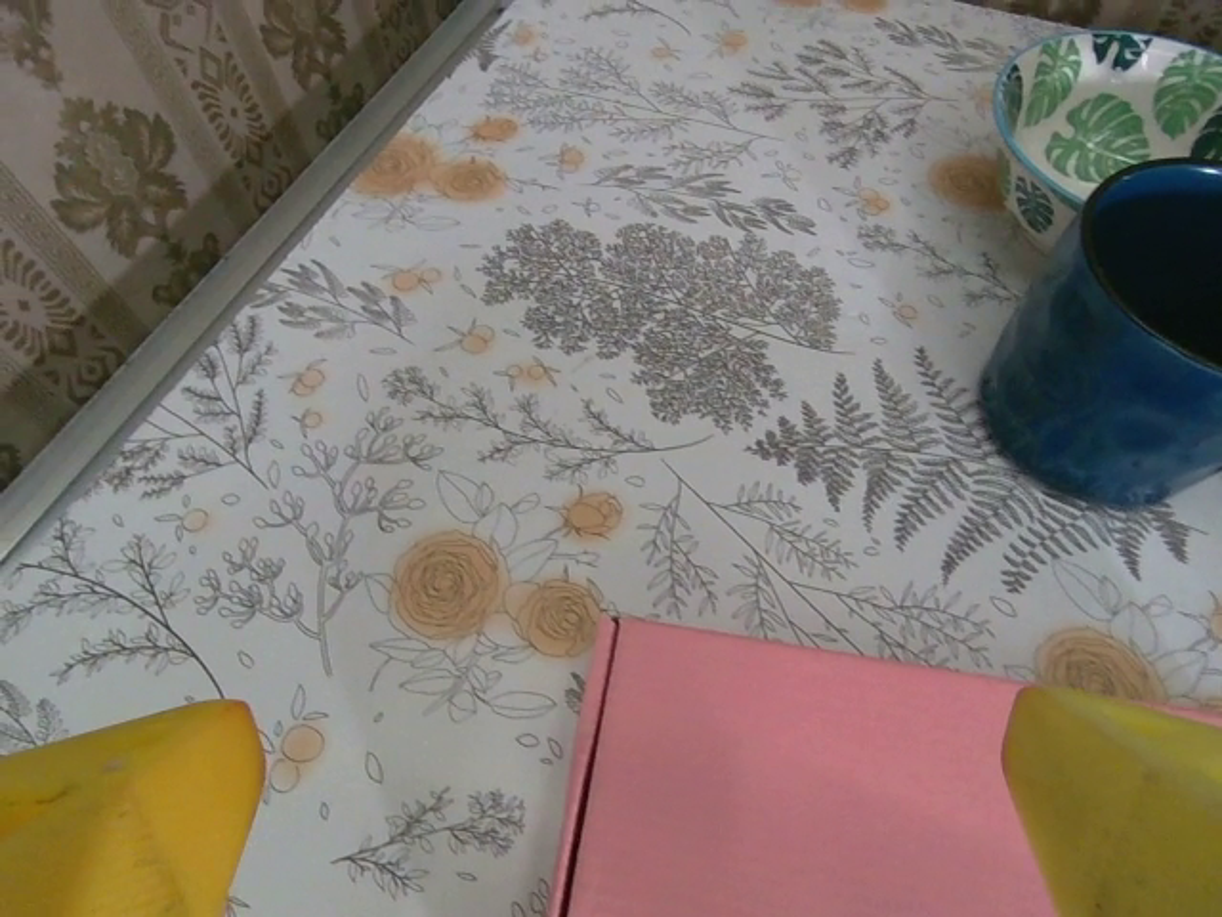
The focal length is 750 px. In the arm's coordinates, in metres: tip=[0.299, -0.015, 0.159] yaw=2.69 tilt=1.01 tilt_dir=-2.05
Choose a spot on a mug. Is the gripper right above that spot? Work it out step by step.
Mug: at (1117, 335)
Going straight down, the gripper lands at: (616, 829)
Offset right in the image ≈ 0.142 m
Offset up in the image ≈ 0.119 m
Image right, in the arm's axes = (cos(yaw), sin(yaw)) = (cos(2.69), sin(2.69)) = (-0.900, 0.436)
Image up, in the arm's axes = (-sin(yaw), cos(yaw)) = (-0.436, -0.900)
Move = offset right · image right + offset up · image up = 0.142 · (-0.900, 0.436) + 0.119 · (-0.436, -0.900) = (-0.180, -0.045) m
Goal = tip + move = (0.299, -0.015) + (-0.180, -0.045) = (0.119, -0.060) m
Distance to move = √((-0.180)² + (-0.045)²) = 0.186 m
Lined up (within 0.02 m)? 0.186 ≥ 0.02, so no
